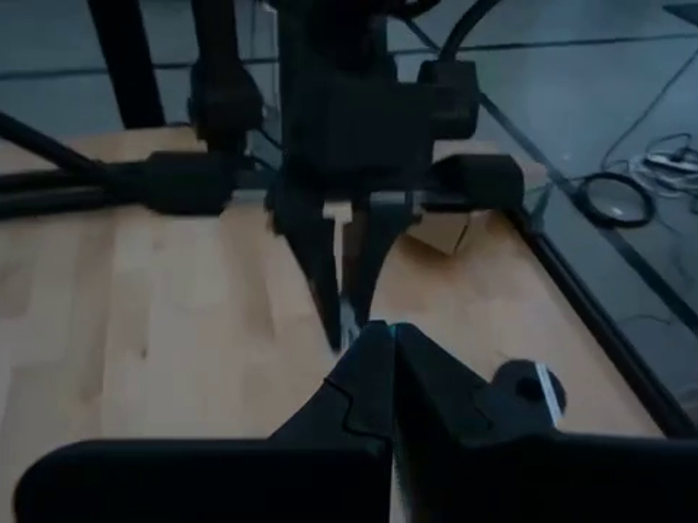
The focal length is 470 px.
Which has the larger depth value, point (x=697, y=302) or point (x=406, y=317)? point (x=697, y=302)
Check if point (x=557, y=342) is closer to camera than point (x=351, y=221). No.
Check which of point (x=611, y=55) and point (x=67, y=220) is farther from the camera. point (x=611, y=55)
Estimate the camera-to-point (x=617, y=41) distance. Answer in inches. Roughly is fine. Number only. 122
